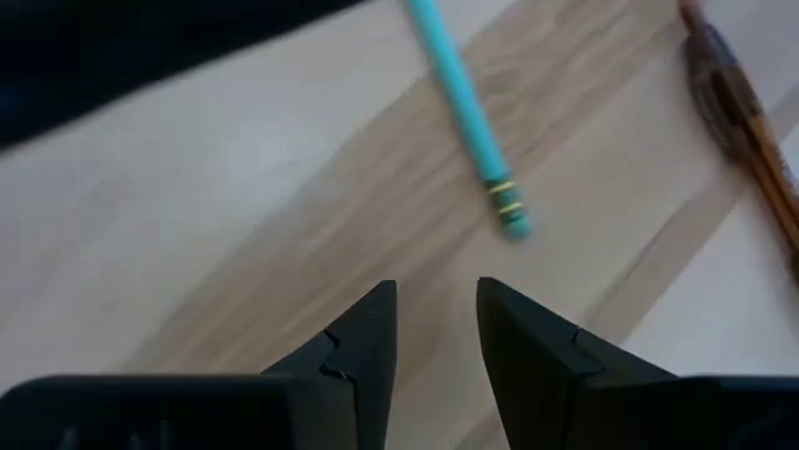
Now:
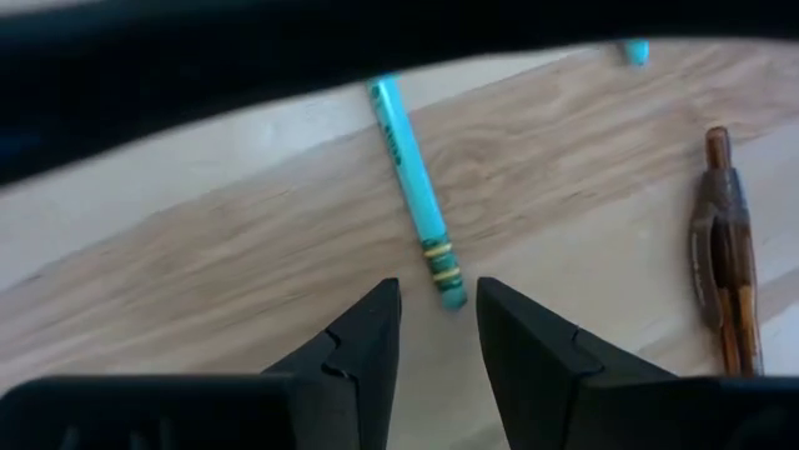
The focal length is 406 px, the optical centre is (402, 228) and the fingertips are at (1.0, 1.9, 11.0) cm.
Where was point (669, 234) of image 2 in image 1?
[677, 97]
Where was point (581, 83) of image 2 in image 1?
[558, 1]
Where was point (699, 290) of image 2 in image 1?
[719, 135]
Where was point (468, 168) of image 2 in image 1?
[498, 99]
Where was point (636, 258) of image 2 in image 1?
[657, 126]
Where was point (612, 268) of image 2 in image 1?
[641, 141]
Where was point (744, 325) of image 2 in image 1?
[764, 149]
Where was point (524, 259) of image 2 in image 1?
[566, 162]
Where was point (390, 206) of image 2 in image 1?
[449, 148]
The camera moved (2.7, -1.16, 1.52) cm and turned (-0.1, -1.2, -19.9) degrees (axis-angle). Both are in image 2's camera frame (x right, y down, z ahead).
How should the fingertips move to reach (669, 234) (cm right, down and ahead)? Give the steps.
Same point in image 1: (677, 97)
Lens distortion: small
Without the rotation = (677, 97) rotated by (0.1, 1.2, 19.9) degrees = (719, 199)
Parallax in x = 719 − 669 = 50 px
Pixels from centre = 719 − 402 = 317 px
Depth = (focal length × move right − pixels from centre × move ahead) / parallax = (406 × 2.7 − 317 × 1.52) / 50 = (1096.2 − 481.84) / 50 = 614.36 / 50 = 12.3 cm
Right of the camera = (x − centre x) × depth / focal length = (669 − 402) × 12.3 / 406 = 8.1 cm
Down from the camera = (y − centre y) × depth / focal length = (234 − 228) × 12.3 / 406 = 0.2 cm
From the fingertips = (right, down, depth) − fingertips = (8.1, 0.2, 12.3) − (1.0, 1.9, 11.0) = (7.1, -1.7, 1.3) cm
Between the fingers? no
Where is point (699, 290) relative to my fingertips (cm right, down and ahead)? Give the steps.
Same point in image 1: (719, 135)
Lens distortion: small
Without the rotation = (719, 135) rotated by (0.1, 1.2, 19.9) degrees = (746, 250)
Parallax in x = 746 − 699 = 47 px
Pixels from centre = 746 − 402 = 344 px
Depth = (focal length × move right − pixels from centre × move ahead) / parallax = (406 × 2.7 − 344 × 1.52) / 47 = (1096.2 − 522.88) / 47 = 573.32 / 47 = 12.2 cm
Right of the camera ≈ 9.1 cm
Down from the camera ≈ 1.9 cm
From the fingertips = (right, down, depth) − fingertips = (9.1, 1.9, 12.2) − (1.0, 1.9, 11.0) = (8.1, 0.0, 1.2) cm
Between the fingers? no
